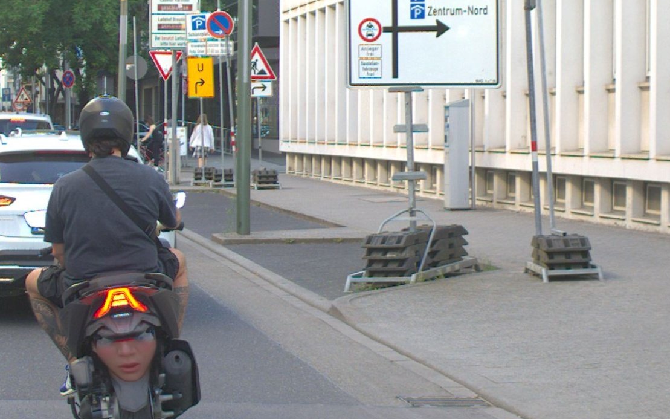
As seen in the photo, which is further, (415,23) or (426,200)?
(426,200)

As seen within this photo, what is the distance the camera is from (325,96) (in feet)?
162

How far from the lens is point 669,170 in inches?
950

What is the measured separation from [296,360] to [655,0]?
11978 mm

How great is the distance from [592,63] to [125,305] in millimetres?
19360

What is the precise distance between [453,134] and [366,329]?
1901 cm

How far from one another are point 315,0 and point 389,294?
32.9 m

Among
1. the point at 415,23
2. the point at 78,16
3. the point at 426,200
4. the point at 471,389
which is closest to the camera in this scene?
the point at 471,389

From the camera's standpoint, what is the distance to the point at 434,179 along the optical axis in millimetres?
38049

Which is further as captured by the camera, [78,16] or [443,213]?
[78,16]

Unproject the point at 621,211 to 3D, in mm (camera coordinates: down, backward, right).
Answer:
(32, -26533, 3656)

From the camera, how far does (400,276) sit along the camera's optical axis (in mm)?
19674

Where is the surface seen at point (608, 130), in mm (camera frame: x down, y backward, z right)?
(-998, -26492, 3482)

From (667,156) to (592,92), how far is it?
3.79 m

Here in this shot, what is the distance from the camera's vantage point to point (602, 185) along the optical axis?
91.4ft

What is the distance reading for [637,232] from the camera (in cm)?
2491

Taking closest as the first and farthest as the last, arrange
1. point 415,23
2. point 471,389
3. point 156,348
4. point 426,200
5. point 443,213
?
point 156,348, point 471,389, point 415,23, point 443,213, point 426,200

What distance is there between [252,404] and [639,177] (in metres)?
13.8

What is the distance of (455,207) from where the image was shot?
106 ft

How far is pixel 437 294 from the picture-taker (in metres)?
18.3

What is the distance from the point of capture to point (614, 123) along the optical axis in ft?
87.0

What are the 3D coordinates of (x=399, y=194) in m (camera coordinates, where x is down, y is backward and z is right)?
(-0.27, -37.09, 1.14)
